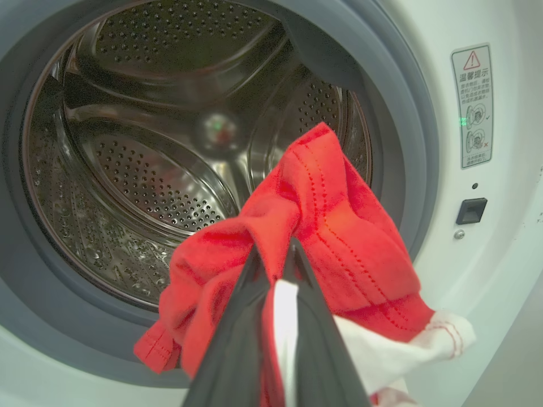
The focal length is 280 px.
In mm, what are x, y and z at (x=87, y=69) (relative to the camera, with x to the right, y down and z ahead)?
(-283, -206, 440)

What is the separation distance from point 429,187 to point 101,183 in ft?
1.795

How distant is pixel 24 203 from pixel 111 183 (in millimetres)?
337

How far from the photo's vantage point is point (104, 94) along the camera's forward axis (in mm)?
460

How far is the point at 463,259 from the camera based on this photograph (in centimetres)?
23.2

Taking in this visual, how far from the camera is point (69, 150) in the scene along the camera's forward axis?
473mm

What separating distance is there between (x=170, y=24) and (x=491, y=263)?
1.645ft

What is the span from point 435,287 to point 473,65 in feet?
0.610

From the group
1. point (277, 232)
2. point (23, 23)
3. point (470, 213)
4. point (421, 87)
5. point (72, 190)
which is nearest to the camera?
point (277, 232)

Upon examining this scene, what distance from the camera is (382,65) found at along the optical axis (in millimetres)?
152

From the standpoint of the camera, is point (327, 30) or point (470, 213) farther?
point (470, 213)

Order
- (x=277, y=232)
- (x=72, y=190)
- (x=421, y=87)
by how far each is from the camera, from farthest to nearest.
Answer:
(x=72, y=190), (x=421, y=87), (x=277, y=232)

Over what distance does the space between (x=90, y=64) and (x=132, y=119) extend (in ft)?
0.315

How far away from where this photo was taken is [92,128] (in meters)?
0.488

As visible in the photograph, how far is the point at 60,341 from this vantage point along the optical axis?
208mm

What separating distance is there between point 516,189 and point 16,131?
1.210 feet

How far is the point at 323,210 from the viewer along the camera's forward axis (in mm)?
108

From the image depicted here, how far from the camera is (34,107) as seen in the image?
0.217m

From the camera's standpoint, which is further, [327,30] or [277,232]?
[327,30]

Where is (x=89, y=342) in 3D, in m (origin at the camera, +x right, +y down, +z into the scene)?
(-0.148, 0.113, 0.222)

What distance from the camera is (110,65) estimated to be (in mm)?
441

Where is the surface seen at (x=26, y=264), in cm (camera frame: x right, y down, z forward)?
(-18.2, 4.5, 20.6)

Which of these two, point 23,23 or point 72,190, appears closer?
point 23,23
